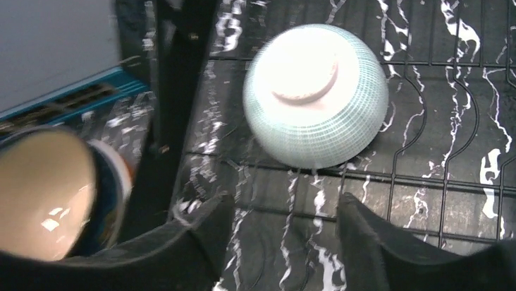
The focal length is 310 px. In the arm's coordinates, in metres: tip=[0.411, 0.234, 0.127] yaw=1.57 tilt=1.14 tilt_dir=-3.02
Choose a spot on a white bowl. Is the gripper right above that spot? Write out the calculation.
White bowl: pixel (316, 88)
Where the gripper would land: (322, 215)
Offset right in the picture ≈ 0.014 m
Offset up in the picture ≈ 0.069 m
Picture right, in the arm's axes = (cos(yaw), sin(yaw)) = (cos(1.57), sin(1.57)) = (0.001, 1.000)
Picture up, in the arm's axes = (-sin(yaw), cos(yaw)) = (-1.000, 0.001)
Move = offset right * picture right + offset up * picture up = 0.014 * (0.001, 1.000) + 0.069 * (-1.000, 0.001) = (-0.069, 0.014) m
Target = tip + move = (0.411, 0.234) + (-0.069, 0.014) = (0.342, 0.248) m
Length of the move = sqrt((-0.069)^2 + 0.014^2) = 0.070 m
Lined up (within 0.02 m)? 0.070 >= 0.02, so no
